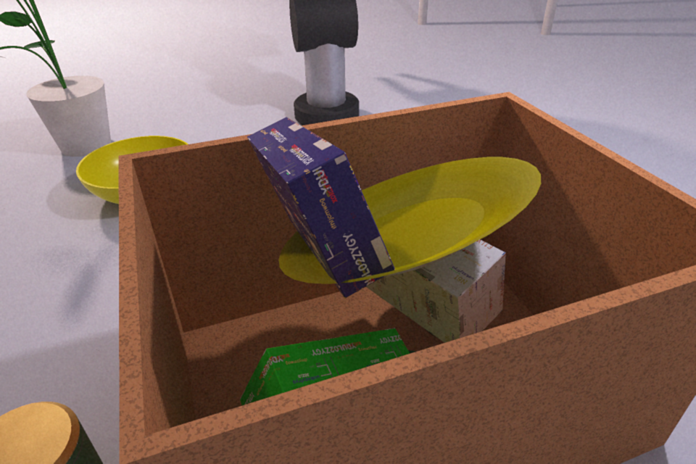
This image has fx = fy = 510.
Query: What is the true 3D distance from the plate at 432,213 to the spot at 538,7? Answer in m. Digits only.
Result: 1.684
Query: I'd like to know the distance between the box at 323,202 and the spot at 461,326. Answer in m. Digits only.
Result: 0.186
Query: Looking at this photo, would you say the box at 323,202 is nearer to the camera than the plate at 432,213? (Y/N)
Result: Y
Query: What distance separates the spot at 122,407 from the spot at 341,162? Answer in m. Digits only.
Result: 0.169
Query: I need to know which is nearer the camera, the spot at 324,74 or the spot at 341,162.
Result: spot at 341,162
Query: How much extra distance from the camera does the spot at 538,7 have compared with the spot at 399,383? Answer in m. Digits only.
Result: 1.538
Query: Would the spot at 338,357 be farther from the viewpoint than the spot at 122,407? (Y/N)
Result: Y
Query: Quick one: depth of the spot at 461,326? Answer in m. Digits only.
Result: 0.417
